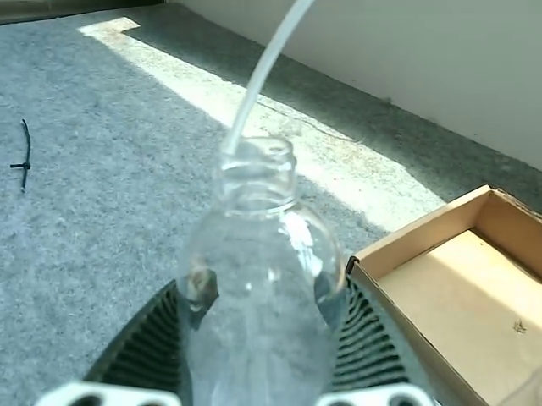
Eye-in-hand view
Input: Would you say the spot at column 515, row 337 lies more than 20 inches from where the camera is? Return a boolean.
Output: False
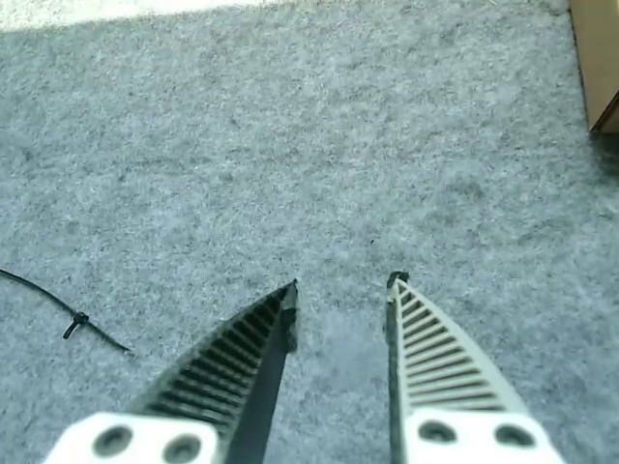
Input: Would you say the spot at column 48, row 204 lies more than 6 inches from where the camera is? Return a boolean.
Output: True
